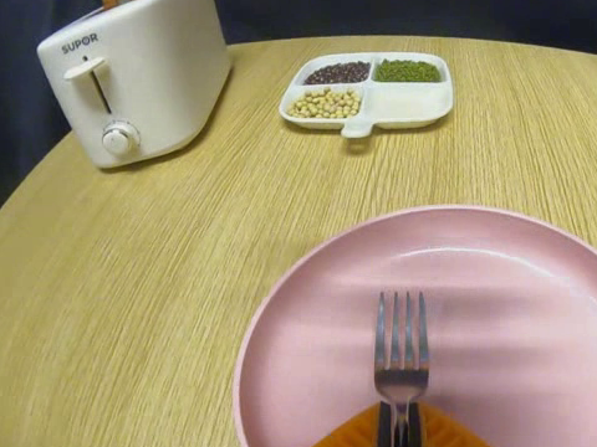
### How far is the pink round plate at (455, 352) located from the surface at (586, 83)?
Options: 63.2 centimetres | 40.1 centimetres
40.1 centimetres

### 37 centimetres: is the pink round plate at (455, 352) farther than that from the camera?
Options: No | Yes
No

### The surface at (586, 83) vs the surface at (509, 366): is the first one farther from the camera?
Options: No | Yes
Yes

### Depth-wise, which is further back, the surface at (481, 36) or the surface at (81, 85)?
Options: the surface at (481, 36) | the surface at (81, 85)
the surface at (481, 36)

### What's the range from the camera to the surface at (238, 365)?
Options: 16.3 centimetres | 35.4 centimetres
16.3 centimetres

